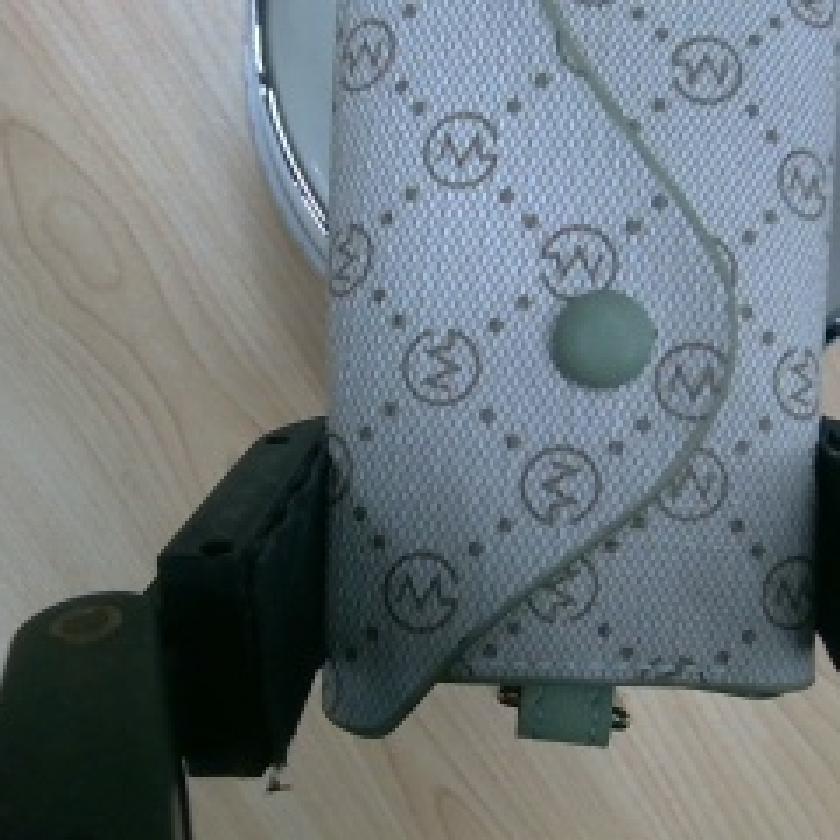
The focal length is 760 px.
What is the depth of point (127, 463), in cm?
19.5
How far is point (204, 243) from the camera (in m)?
0.195
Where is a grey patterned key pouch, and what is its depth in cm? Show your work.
Pixel: (582, 141)
Edge pixels: (333, 359), (816, 374)
Size in the image = sqrt((816 - 333)^2 + (374 - 359)^2) = 483 px
Real size: about 4.8 cm
Distance from the camera = focal length * real size / size in the image = 760 * 4.8 / 483 = 7.6 cm
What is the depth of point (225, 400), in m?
0.200
